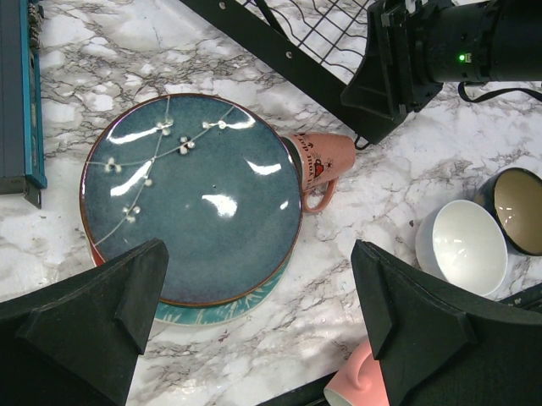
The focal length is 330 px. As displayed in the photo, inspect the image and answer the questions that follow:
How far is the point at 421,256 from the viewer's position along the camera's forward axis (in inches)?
16.02

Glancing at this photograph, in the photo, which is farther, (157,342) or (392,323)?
(157,342)

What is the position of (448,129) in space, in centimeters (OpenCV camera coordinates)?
(28.1, -12.4, 53.0)

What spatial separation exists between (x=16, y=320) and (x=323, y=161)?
0.327 meters

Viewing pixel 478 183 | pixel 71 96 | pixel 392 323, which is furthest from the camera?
pixel 478 183

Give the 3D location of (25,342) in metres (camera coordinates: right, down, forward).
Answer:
(-0.050, 0.027, 0.066)

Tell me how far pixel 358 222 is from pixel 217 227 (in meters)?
0.194

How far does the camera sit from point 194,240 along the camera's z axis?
1.076 ft

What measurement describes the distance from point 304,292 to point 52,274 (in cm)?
26.2

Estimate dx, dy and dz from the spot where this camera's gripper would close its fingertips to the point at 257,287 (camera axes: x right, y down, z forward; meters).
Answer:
(-0.009, 0.058, 0.170)

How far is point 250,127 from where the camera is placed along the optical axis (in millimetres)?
360

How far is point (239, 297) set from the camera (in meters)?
0.312

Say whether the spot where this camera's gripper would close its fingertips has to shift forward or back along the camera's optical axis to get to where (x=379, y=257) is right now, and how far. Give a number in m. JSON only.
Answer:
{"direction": "back", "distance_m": 0.031}

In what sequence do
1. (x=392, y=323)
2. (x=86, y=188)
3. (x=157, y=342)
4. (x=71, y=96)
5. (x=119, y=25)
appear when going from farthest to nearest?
(x=119, y=25)
(x=71, y=96)
(x=157, y=342)
(x=86, y=188)
(x=392, y=323)

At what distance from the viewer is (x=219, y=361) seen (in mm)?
342

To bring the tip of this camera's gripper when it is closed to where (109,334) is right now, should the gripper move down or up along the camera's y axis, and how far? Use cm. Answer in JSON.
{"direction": "down", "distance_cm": 2.0}

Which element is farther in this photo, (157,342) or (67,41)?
(67,41)

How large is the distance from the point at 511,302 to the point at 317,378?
12.98 inches

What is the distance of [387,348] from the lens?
0.360 feet

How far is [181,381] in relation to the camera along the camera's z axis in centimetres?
32.7

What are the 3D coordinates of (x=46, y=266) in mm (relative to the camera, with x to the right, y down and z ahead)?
(-219, 57, 316)

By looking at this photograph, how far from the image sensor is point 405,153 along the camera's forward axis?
0.489 m

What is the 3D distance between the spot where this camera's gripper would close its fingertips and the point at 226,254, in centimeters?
19.1

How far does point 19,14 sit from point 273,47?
0.257 meters

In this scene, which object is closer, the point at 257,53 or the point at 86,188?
the point at 86,188

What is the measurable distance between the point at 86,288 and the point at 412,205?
454 mm

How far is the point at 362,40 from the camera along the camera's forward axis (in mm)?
517
